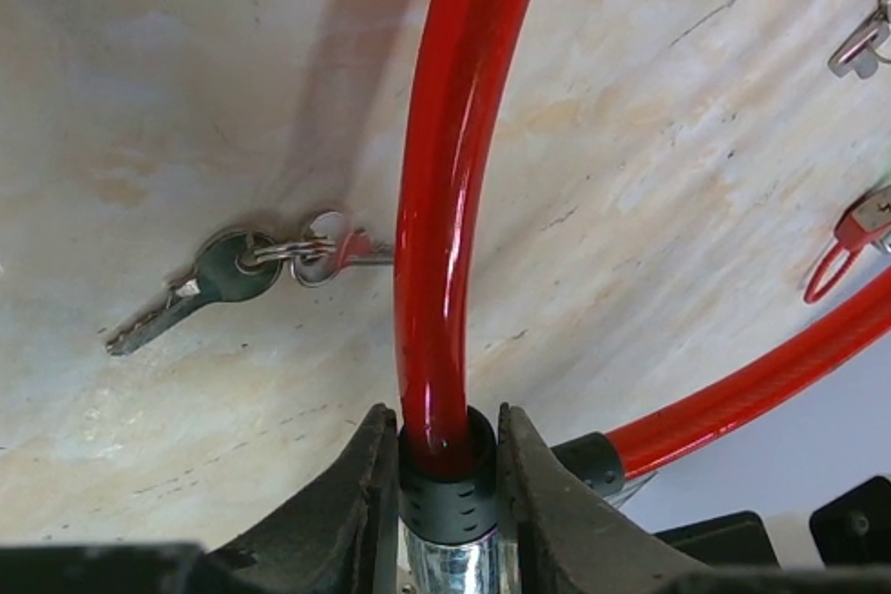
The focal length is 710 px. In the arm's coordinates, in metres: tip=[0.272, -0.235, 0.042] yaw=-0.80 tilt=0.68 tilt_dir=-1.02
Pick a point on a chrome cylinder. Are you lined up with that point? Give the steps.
Chrome cylinder: at (457, 576)
Where the gripper would land, going straight down: (367, 325)
Error right in the picture ≈ -0.015 m, after correcting for the viewing angle (in raw pixels, the point is right of the landing spot)
Error up in the picture ≈ -0.027 m
Picture right, in the arm's axes = (cos(yaw), sin(yaw)) = (cos(-0.80), sin(-0.80)) = (0.697, -0.717)
Picture up, in the arm's axes = (-sin(yaw), cos(yaw)) = (0.717, 0.697)
Move = error right × picture right + error up × picture up = -0.015 × (0.697, -0.717) + (-0.027) × (0.717, 0.697) = (-0.030, -0.008) m
Goal = tip + move = (0.272, -0.235) + (-0.030, -0.008) = (0.242, -0.243) m
Distance to move = √((-0.030)² + (-0.008)²) = 0.031 m
Lined up (within 0.02 m)? 0.031 ≥ 0.02, so no
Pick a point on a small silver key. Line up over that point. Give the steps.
Small silver key: at (355, 249)
Where the gripper would land, going straight down: (367, 325)
Error right in the picture ≈ 0.000 m
Error up in the picture ≈ 0.031 m
Picture right, in the arm's axes = (cos(yaw), sin(yaw)) = (cos(-0.80), sin(-0.80)) = (0.697, -0.717)
Picture up, in the arm's axes = (-sin(yaw), cos(yaw)) = (0.717, 0.697)
Move = error right × picture right + error up × picture up = 0.000 × (0.697, -0.717) + 0.031 × (0.717, 0.697) = (0.022, 0.022) m
Goal = tip + move = (0.272, -0.235) + (0.022, 0.022) = (0.294, -0.213) m
Distance to move = √(0.022² + 0.022²) = 0.031 m
Already lined up (within 0.02 m)? 0.031 ≥ 0.02, so no
